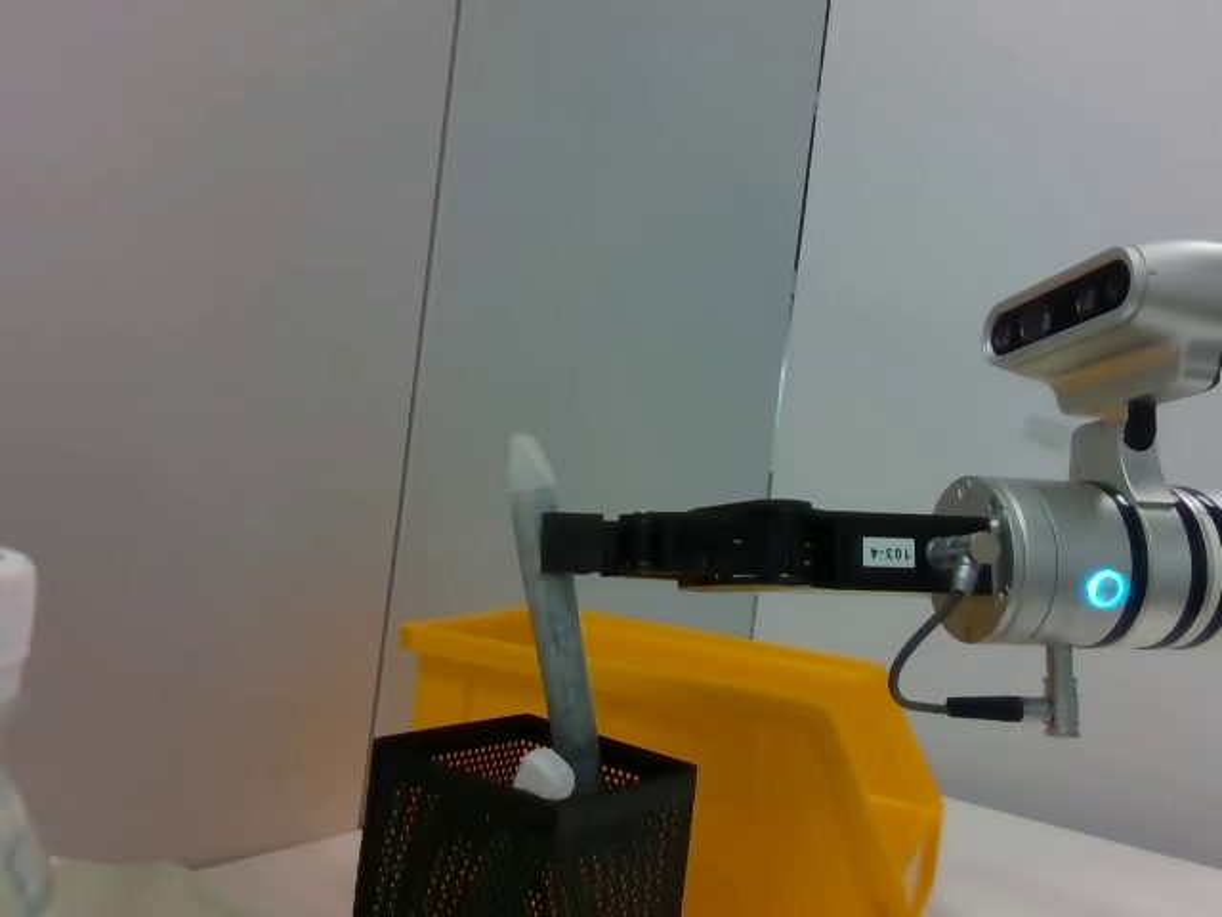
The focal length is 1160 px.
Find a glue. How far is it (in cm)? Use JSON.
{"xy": [548, 772], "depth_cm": 31.0}
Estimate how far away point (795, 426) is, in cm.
94.3
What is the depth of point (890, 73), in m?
0.928
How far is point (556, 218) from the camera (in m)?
0.691
